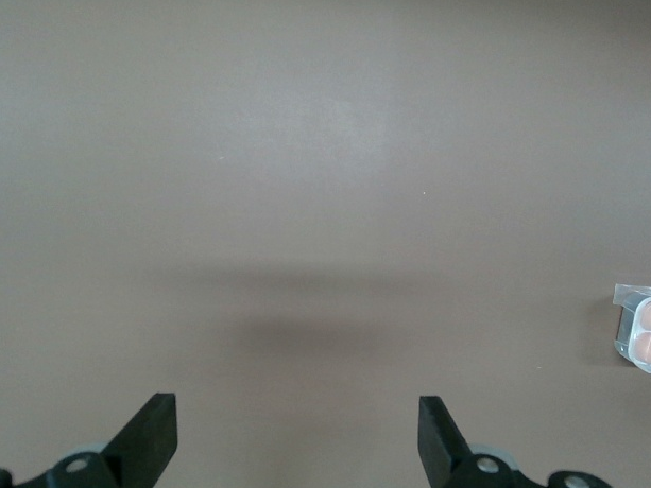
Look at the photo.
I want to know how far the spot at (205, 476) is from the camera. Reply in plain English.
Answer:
About 61 centimetres.
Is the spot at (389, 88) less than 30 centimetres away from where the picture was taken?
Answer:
no
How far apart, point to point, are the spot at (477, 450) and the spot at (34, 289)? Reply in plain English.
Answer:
They're about 68 centimetres apart.
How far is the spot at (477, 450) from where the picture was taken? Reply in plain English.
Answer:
Close to 61 centimetres.
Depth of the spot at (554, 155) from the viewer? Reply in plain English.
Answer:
That's 55 centimetres.
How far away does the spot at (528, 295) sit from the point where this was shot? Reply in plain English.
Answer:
58 centimetres from the camera.
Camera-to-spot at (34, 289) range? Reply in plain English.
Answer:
About 56 centimetres.
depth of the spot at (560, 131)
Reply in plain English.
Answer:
The camera is 55 centimetres from the spot at (560, 131).
